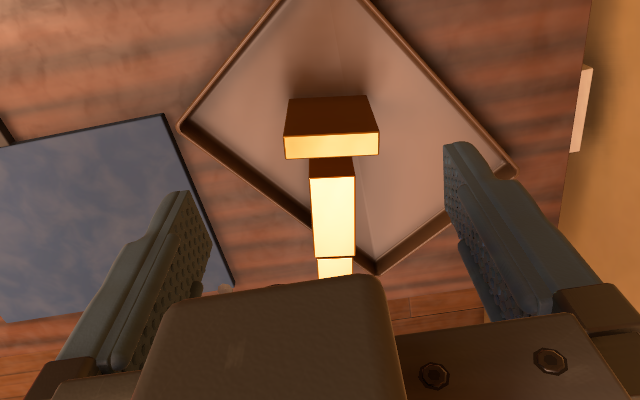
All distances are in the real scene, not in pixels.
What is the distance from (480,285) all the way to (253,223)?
470 millimetres

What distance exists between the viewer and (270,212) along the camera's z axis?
55.9 centimetres

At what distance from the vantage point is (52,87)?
462mm

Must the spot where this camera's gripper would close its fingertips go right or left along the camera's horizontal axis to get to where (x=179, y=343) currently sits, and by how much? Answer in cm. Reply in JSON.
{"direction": "left", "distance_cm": 1.7}

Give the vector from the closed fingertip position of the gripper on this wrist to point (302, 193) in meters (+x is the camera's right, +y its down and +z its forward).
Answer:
(-0.023, -0.008, 0.379)

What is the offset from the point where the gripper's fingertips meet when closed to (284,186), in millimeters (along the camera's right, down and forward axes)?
(-46, -17, 373)

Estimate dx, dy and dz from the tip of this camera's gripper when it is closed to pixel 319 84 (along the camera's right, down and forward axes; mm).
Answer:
(0, -129, 301)

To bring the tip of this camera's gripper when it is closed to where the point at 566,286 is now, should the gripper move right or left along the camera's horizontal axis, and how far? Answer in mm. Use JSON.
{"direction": "right", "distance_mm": 51}

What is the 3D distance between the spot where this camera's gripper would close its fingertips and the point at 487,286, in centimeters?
6.8

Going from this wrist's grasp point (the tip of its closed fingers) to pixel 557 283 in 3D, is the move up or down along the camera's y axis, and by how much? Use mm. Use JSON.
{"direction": "down", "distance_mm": 18}

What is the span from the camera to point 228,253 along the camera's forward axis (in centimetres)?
59.7

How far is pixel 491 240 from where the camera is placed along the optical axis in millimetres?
102

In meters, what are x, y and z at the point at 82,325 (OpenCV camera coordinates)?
(-0.060, 0.032, 0.103)

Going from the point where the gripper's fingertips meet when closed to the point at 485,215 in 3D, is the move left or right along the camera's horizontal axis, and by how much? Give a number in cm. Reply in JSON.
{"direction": "right", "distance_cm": 4.5}

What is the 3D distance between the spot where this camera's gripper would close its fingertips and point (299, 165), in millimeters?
360

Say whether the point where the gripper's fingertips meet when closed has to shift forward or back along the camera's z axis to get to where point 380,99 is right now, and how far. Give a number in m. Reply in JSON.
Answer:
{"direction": "forward", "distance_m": 0.312}

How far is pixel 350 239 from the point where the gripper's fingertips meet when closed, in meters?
0.32

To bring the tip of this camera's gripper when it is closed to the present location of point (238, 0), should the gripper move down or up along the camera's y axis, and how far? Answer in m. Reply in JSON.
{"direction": "up", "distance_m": 0.203}

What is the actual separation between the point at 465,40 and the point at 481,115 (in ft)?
0.30

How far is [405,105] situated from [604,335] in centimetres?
42.4
